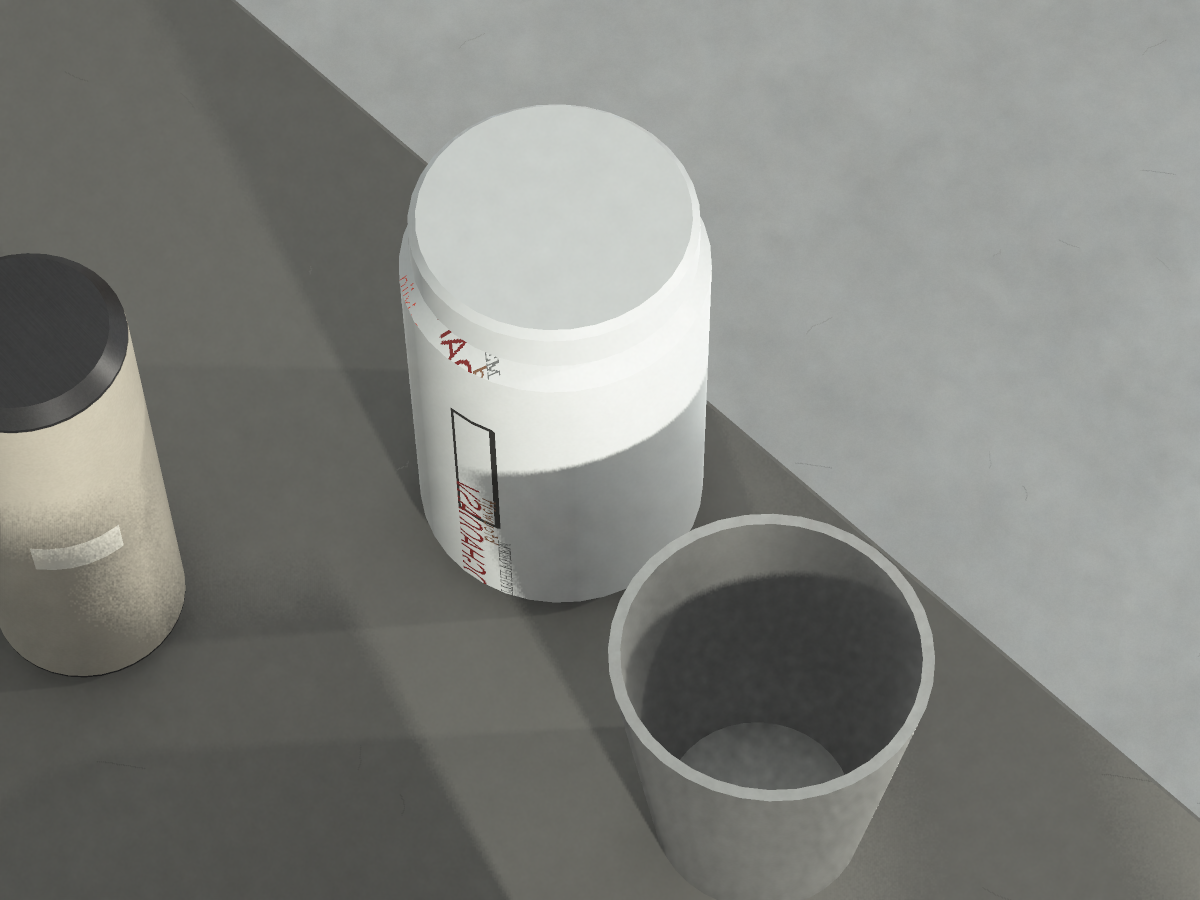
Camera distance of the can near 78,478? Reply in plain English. Around 32.0 inches.
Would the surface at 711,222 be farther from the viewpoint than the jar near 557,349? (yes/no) yes
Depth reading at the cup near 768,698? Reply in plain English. 34.6 inches, roughly.
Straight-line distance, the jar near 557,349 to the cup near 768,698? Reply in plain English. Approximately 5.1 inches.
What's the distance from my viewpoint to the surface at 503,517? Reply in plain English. 34.3 inches, roughly.
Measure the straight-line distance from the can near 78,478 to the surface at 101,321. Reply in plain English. About 1.6 inches, straight-line.
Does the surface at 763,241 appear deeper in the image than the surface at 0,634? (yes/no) yes
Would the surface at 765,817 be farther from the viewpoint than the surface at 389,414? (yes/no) no
